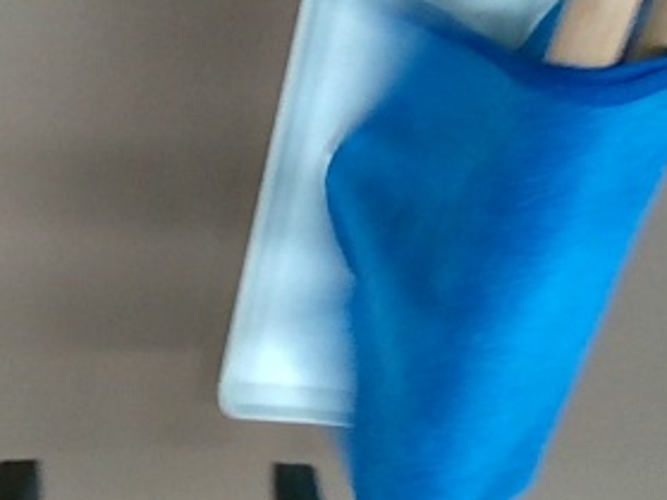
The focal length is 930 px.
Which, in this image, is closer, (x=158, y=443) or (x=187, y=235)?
(x=187, y=235)

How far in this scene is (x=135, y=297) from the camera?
37.7cm

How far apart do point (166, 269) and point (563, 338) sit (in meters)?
0.169

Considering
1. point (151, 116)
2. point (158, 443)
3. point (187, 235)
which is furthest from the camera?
point (158, 443)

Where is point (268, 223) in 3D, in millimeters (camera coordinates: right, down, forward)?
(-27, -11, 371)

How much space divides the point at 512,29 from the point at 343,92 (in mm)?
71

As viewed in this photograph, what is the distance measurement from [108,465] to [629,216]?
10.02 inches

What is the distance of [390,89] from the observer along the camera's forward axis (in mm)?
311

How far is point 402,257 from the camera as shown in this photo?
0.929 ft

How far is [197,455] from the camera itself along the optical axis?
42.0cm

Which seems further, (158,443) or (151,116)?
(158,443)

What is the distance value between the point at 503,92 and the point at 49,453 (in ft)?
0.858

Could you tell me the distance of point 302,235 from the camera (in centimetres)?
37.7

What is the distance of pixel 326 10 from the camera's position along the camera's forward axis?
34.0 cm

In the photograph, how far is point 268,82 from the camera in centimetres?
35.2

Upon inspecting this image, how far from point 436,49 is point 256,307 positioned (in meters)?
0.150

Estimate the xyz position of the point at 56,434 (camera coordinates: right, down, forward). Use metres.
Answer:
(-0.121, 0.080, 0.396)

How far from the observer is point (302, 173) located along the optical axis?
1.198 feet

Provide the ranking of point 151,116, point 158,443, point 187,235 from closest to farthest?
point 151,116 < point 187,235 < point 158,443

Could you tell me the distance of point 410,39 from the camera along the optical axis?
299mm

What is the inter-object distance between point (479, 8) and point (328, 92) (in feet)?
0.214

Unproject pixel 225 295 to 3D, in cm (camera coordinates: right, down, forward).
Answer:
(-4.6, 1.9, 38.8)

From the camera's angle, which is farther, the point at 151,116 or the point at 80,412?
the point at 80,412
